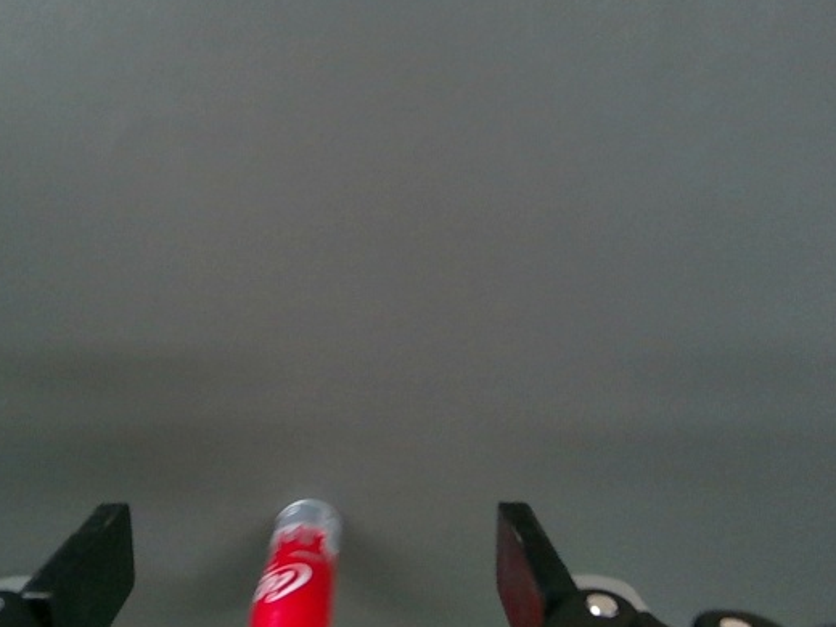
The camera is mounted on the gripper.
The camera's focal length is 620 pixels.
To point my fingers straight at the bottle, up or down in my image?
=> down
left or right of the jaws: the bottle
=> left
Along the line the hand is pointing, how far ahead of the fingertips does the bottle lie (centimetres)? Digits only.
=> 21.1
